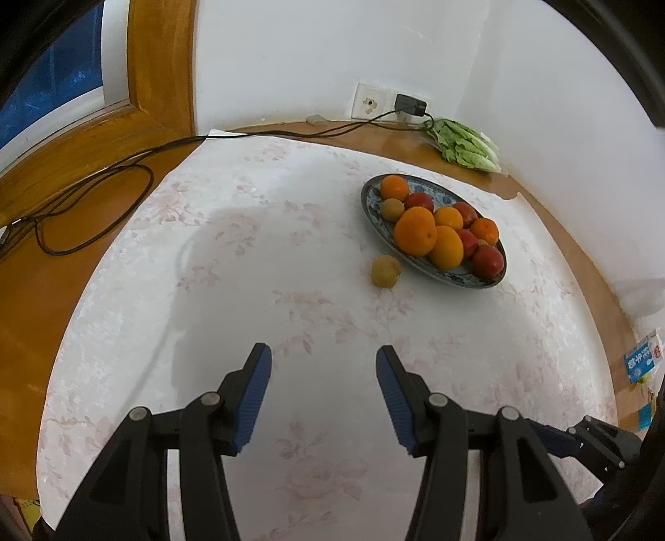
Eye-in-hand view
A string stretched from the small yellow-green fruit near (386, 271) to the wall socket near (369, 102) would measure 488 mm.
The camera sees the wall socket near (369, 102) at a depth of 458 mm.
From the lens, the blue patterned plate near (371, 199) is about 250 mm away.
From the viewpoint of this photo, the small yellow-green fruit near (386, 271) is 183 mm away.
The picture puts the surface at (343, 487) at a depth of 106 mm.
